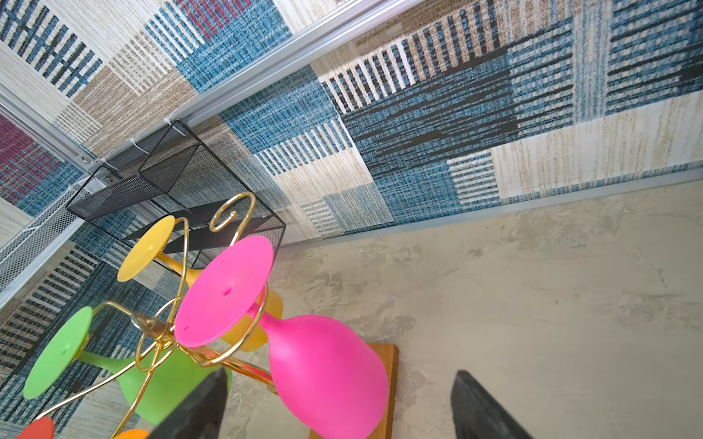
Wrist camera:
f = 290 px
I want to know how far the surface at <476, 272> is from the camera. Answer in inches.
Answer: ~19 in.
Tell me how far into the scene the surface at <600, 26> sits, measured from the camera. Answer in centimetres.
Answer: ~36 cm.
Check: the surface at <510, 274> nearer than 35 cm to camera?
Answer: No.
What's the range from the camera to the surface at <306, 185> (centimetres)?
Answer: ~64 cm.
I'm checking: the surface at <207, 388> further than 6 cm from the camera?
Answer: Yes.
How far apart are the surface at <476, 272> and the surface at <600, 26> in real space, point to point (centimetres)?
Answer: ~33 cm.
